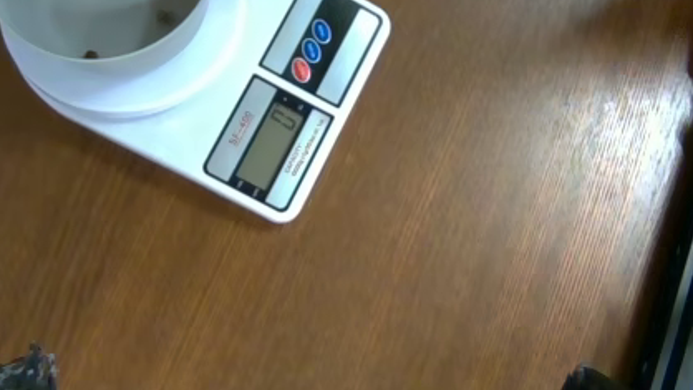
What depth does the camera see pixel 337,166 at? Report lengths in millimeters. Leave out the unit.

343

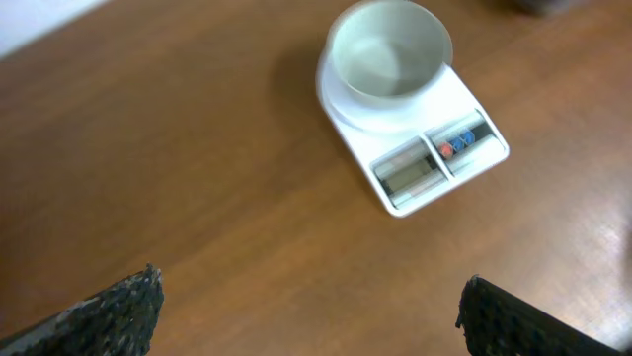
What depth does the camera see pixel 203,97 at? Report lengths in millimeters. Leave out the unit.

431

